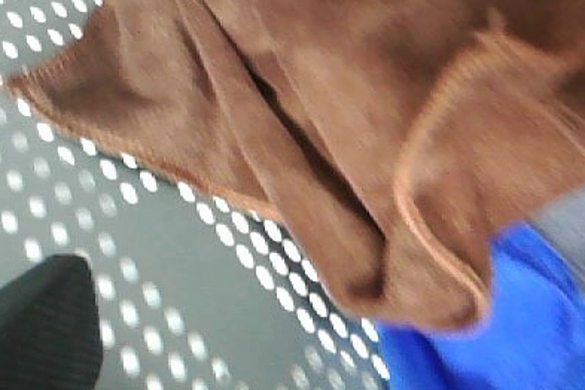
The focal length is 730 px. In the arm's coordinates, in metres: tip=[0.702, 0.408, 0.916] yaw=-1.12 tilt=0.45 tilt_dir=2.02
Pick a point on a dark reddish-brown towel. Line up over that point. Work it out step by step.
Dark reddish-brown towel: at (405, 11)
Going straight down, the gripper lands at: (524, 107)
Gap right in the image ≈ -0.040 m
Gap up in the image ≈ 0.021 m
Image right, in the arm's axes = (cos(yaw), sin(yaw)) = (cos(-1.12), sin(-1.12)) = (0.436, -0.900)
Image up, in the arm's axes = (-sin(yaw), cos(yaw)) = (0.900, 0.436)
Move = gap right · image right + gap up · image up = -0.040 · (0.436, -0.900) + 0.021 · (0.900, 0.436) = (0.001, 0.045) m
Target = tip + move = (0.702, 0.408) + (0.001, 0.045) = (0.703, 0.453) m
Length of the move = √(0.001² + 0.045²) = 0.045 m
Lined up before the move (within 0.02 m)? 0.045 ≥ 0.02, so no
